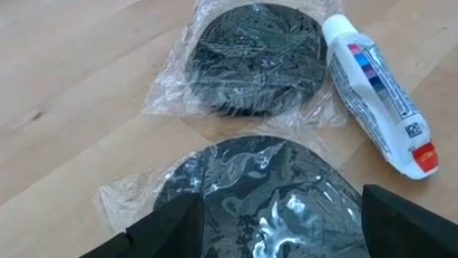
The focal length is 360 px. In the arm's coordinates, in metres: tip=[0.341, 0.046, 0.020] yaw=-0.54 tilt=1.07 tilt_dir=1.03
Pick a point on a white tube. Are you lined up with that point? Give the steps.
White tube: at (377, 97)
Where the gripper would land if lowered straight down: (277, 229)
Offset right in the picture ≈ 0.040 m
Offset up in the picture ≈ 0.047 m
Picture right, in the arm's axes = (cos(yaw), sin(yaw)) = (cos(-0.54), sin(-0.54)) = (0.858, -0.514)
Picture up, in the arm's axes = (-sin(yaw), cos(yaw)) = (0.514, 0.858)
Move = offset right * picture right + offset up * picture up = 0.040 * (0.858, -0.514) + 0.047 * (0.514, 0.858) = (0.058, 0.020) m
Target = tip + move = (0.341, 0.046) + (0.058, 0.020) = (0.399, 0.066) m
Length of the move = sqrt(0.058^2 + 0.020^2) = 0.061 m
Lined up (within 0.02 m)? 0.061 >= 0.02, so no
